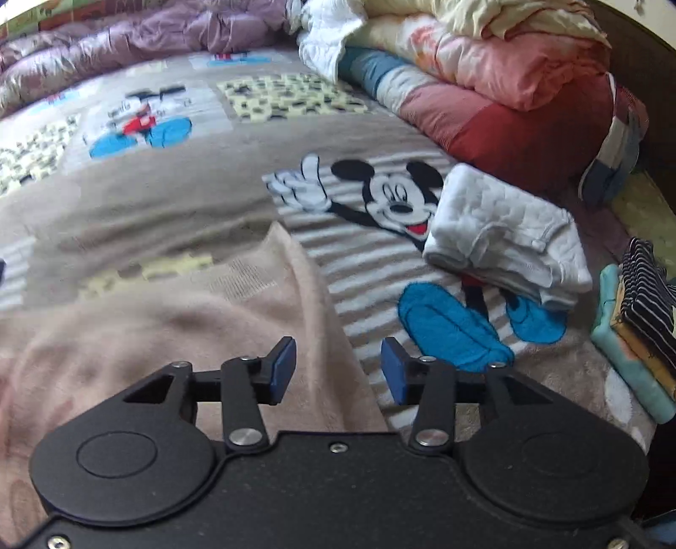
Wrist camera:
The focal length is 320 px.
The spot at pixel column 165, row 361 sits 202 millimeters from the camera.
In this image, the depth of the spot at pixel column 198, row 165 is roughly 379 millimeters.
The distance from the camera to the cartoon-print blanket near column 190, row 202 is 328 millimeters.
